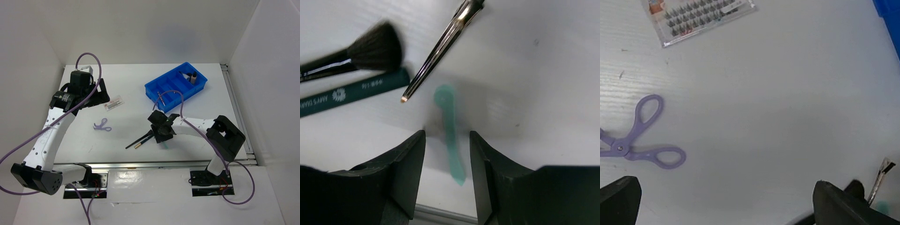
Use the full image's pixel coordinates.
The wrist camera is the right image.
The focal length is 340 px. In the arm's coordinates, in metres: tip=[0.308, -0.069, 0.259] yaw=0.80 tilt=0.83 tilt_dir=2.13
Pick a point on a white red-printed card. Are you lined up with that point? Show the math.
White red-printed card: at (697, 9)
Where the gripper would land, going straight down: (677, 145)
Offset right in the image ≈ 0.022 m
Offset up in the image ≈ 0.150 m
Image right, in the arm's axes = (cos(yaw), sin(yaw)) = (cos(0.80), sin(0.80)) = (0.697, 0.717)
Image up, in the arm's axes = (-sin(yaw), cos(yaw)) = (-0.717, 0.697)
Move = offset right · image right + offset up · image up = 0.022 · (0.697, 0.717) + 0.150 · (-0.717, 0.697) = (-0.092, 0.120) m
Goal = tip + move = (0.308, -0.069) + (-0.092, 0.120) = (0.216, 0.051) m
Length of the move = √((-0.092)² + 0.120²) = 0.151 m
Lined up (within 0.02 m)? 0.151 ≥ 0.02, so no
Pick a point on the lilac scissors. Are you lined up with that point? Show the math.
Lilac scissors: at (622, 146)
Where the gripper would land, going straight down: (677, 145)
Offset right in the image ≈ -0.059 m
Offset up in the image ≈ -0.001 m
Image right, in the arm's axes = (cos(yaw), sin(yaw)) = (cos(0.80), sin(0.80)) = (0.697, 0.717)
Image up, in the arm's axes = (-sin(yaw), cos(yaw)) = (-0.717, 0.697)
Move = offset right · image right + offset up · image up = -0.059 · (0.697, 0.717) + (-0.001) · (-0.717, 0.697) = (-0.040, -0.043) m
Goal = tip + move = (0.308, -0.069) + (-0.040, -0.043) = (0.268, -0.112) m
Length of the move = √((-0.040)² + (-0.043)²) = 0.059 m
Lined up (within 0.02 m)? 0.059 ≥ 0.02, so no
